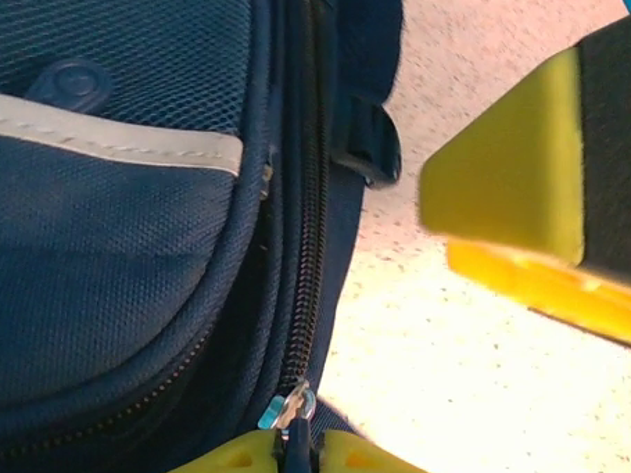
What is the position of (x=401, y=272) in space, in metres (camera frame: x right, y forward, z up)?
(0.043, 0.273, -0.018)

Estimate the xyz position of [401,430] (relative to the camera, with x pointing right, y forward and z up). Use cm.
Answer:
(3.9, 24.4, -8.9)

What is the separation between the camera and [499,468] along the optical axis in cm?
26.7

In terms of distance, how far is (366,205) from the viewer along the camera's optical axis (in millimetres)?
275

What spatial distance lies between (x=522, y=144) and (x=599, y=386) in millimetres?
290

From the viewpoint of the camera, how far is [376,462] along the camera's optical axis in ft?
0.255

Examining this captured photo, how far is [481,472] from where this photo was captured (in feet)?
0.853

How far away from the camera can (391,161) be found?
20.2cm

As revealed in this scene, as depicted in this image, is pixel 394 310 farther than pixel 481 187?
Yes

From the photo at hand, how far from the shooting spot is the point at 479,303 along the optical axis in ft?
0.967

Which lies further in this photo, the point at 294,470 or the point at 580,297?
the point at 580,297

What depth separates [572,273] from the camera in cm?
9.0

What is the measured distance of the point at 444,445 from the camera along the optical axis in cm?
25.4

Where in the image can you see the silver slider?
(286, 412)

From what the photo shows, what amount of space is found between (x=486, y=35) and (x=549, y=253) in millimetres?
331

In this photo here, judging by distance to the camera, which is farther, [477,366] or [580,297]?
[477,366]

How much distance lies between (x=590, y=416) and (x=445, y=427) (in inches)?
4.42

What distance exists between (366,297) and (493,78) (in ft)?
0.636
